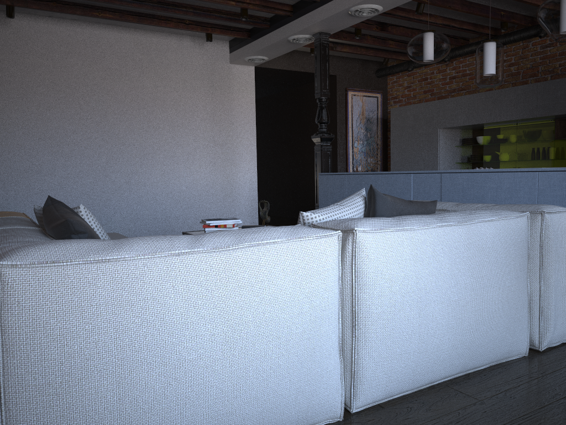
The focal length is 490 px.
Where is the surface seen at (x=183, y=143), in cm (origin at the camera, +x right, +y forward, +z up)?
(-136, 669, 99)

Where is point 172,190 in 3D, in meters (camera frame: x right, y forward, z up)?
(-1.50, 6.65, 0.34)

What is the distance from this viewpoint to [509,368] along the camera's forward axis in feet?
6.79

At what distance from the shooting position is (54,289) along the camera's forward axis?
1.17m

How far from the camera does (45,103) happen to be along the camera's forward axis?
579 cm

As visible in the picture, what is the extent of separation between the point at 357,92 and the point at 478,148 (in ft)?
7.20

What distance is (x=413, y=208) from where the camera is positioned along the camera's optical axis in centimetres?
221

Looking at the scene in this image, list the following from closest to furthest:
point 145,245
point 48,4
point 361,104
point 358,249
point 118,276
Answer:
1. point 118,276
2. point 145,245
3. point 358,249
4. point 48,4
5. point 361,104

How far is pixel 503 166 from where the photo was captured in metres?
6.32

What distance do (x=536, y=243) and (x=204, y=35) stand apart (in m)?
5.55

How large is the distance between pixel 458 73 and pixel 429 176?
399cm

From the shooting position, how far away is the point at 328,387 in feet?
5.29

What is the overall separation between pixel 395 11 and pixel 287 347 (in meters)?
5.12

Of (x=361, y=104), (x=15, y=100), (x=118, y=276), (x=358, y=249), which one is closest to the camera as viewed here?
(x=118, y=276)

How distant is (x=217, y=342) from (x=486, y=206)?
5.68 feet

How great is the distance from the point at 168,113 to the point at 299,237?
544 cm

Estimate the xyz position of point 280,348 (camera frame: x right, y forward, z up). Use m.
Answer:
(-0.01, 1.47, -0.40)

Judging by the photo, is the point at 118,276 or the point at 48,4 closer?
the point at 118,276

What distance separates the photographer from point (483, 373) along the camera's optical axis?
2.03 meters

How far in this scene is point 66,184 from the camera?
5.96 metres

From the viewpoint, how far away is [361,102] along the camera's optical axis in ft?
26.9

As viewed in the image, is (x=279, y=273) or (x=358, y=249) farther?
(x=358, y=249)

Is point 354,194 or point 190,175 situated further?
point 190,175
